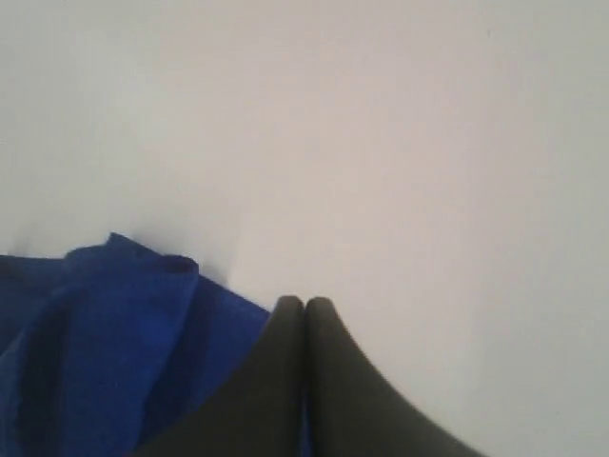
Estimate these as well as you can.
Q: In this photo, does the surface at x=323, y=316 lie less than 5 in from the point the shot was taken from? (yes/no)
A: yes
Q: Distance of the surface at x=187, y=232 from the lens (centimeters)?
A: About 24.3 cm from the camera.
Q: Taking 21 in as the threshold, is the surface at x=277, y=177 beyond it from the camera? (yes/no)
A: no
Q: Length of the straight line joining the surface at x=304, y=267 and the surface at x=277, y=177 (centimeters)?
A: Close to 4.9 cm.
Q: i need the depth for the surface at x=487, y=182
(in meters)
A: It's 0.207 m away.
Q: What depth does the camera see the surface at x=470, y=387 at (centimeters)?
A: The surface at x=470, y=387 sits about 18.6 cm away.
